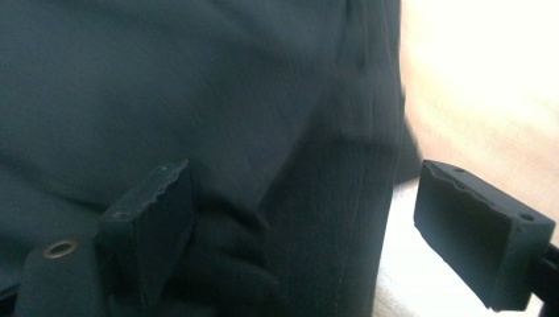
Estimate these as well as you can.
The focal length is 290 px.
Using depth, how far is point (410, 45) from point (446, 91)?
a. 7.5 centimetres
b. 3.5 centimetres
b. 3.5 centimetres
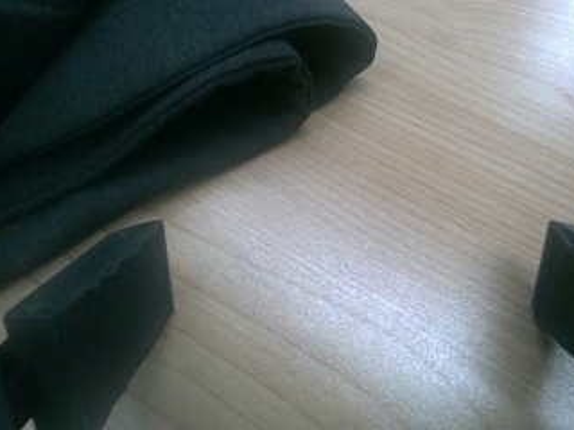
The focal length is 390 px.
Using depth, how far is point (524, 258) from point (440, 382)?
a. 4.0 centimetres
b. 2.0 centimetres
a. 4.0 centimetres
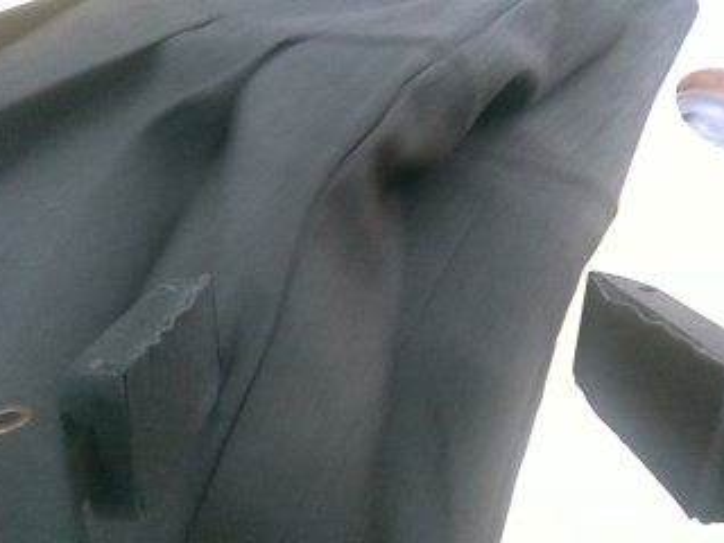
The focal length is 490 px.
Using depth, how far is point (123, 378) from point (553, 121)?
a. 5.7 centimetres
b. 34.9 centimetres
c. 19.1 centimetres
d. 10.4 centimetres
c. 19.1 centimetres
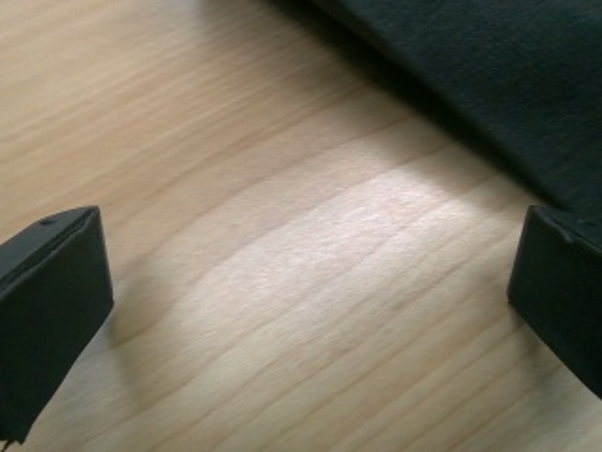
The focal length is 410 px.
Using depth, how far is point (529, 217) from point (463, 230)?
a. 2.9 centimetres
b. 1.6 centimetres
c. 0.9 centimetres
a. 2.9 centimetres
